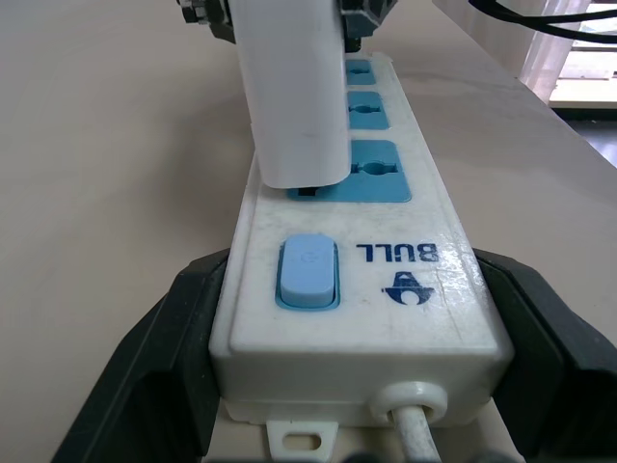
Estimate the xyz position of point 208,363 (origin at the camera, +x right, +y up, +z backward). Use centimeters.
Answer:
(-1.9, -2.4, -7.1)

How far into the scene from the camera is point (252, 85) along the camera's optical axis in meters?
0.079

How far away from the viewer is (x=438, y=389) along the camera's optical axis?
0.074 meters

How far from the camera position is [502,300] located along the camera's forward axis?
0.248ft

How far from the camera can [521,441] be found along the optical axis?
0.068 metres

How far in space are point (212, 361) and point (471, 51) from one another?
0.313m

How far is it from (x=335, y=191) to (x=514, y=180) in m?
0.109

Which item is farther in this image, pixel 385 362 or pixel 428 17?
pixel 428 17

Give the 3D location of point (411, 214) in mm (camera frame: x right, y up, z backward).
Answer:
(26, 5, -97)

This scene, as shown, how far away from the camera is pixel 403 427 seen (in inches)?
2.86

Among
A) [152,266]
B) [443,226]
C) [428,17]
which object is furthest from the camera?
[428,17]

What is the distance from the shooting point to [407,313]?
2.94 inches

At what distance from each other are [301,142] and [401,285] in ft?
0.131

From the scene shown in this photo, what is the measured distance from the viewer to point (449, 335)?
70mm

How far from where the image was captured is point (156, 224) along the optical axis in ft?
0.464

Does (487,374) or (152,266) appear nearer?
(487,374)

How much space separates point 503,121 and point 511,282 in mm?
171

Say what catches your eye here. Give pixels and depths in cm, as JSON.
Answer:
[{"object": "power strip", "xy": [358, 290], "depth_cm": 7.9}]
